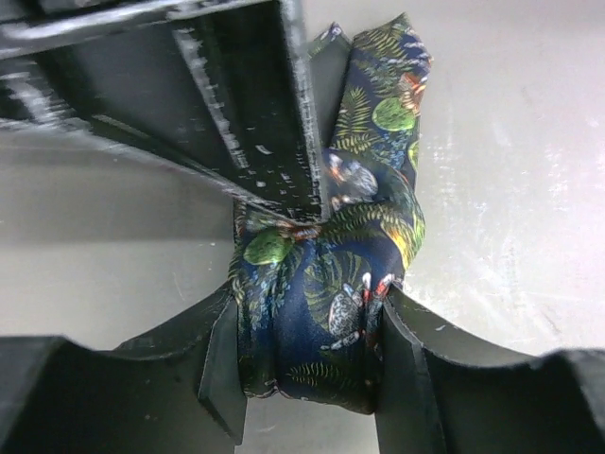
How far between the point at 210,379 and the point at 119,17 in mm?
75

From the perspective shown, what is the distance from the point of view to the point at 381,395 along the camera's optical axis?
0.106m

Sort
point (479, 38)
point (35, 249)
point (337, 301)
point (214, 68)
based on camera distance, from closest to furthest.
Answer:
point (214, 68) < point (337, 301) < point (35, 249) < point (479, 38)

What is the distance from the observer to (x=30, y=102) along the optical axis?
0.082 metres

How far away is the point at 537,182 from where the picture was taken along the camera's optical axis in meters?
0.170

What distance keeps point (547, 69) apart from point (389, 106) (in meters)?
0.089

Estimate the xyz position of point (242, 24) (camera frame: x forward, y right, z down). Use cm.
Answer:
(7.9, -1.4, -4.4)

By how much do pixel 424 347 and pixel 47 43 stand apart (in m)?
0.095

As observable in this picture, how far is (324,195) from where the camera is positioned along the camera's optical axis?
0.397 ft

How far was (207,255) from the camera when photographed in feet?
0.499

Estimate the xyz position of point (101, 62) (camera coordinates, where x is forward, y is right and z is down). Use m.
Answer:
(0.080, -0.045, -0.036)

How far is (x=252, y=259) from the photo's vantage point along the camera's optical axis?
11.9 centimetres

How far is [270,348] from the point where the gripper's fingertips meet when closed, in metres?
0.043

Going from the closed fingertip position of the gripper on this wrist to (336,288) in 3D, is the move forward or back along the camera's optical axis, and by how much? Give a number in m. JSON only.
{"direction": "back", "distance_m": 0.036}

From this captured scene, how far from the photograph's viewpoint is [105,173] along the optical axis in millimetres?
152

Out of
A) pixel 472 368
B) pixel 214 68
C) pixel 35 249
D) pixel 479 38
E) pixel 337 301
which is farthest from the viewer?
pixel 479 38

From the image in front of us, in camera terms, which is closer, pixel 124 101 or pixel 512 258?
pixel 124 101

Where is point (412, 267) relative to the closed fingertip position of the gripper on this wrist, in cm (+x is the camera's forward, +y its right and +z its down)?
(1.1, 4.5, -0.2)

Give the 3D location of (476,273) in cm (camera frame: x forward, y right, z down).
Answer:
(16.2, 7.5, 2.0)

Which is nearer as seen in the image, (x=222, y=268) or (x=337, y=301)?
(x=337, y=301)

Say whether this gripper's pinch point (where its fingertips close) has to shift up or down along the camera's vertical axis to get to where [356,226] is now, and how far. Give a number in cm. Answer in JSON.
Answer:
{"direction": "up", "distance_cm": 2.0}

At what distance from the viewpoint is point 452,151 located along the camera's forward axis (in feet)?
0.549

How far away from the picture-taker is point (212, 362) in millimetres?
81

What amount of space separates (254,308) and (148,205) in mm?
72

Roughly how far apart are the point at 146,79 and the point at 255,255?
5.9 centimetres

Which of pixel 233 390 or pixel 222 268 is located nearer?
pixel 233 390

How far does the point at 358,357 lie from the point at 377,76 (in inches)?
4.60
